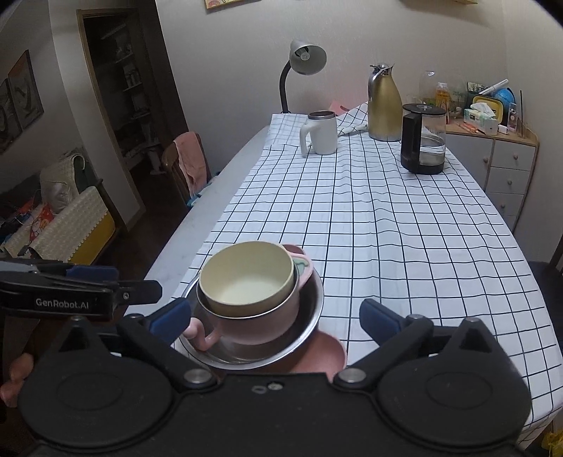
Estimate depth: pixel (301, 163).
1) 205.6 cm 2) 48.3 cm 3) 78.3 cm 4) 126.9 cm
3
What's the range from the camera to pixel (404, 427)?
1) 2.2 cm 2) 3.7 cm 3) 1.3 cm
2
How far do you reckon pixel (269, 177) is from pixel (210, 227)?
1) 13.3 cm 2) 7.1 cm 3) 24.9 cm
3
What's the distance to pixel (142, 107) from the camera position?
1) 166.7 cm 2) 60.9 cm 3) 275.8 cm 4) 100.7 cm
3
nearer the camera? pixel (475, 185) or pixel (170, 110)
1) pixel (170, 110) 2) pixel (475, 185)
2
